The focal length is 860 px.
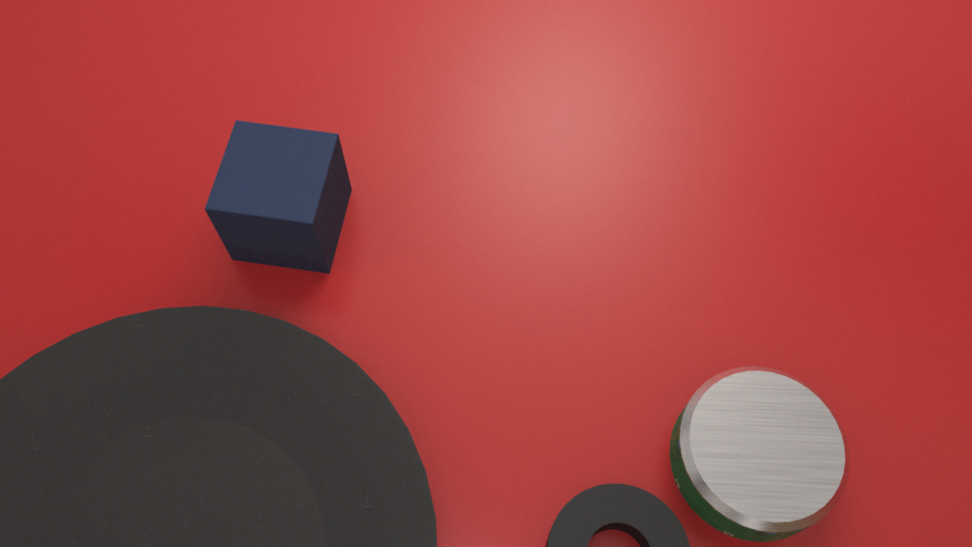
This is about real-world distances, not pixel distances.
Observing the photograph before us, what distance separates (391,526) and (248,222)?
17.8 centimetres

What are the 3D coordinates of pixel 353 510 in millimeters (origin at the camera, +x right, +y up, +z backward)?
(-67, -121, -438)

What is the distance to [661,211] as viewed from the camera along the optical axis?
0.530 m

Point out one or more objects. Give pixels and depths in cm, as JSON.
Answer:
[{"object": "can", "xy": [758, 454], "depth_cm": 42.7}]

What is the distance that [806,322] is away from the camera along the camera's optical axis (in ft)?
1.632

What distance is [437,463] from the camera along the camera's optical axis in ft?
1.505

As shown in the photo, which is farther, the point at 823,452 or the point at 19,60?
the point at 19,60

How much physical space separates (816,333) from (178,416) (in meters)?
0.360

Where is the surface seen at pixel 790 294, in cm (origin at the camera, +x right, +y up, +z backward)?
(17.9, -1.2, -50.5)

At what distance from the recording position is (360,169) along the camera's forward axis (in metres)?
0.542

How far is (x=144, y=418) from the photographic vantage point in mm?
463

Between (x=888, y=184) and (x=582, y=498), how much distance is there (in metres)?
0.287

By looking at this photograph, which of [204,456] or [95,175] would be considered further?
[95,175]

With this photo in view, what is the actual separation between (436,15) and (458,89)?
0.218 ft

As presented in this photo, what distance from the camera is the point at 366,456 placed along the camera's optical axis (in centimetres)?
44.5

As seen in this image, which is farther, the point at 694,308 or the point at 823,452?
the point at 694,308

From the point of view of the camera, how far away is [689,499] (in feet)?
1.442

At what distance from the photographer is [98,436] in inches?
18.03
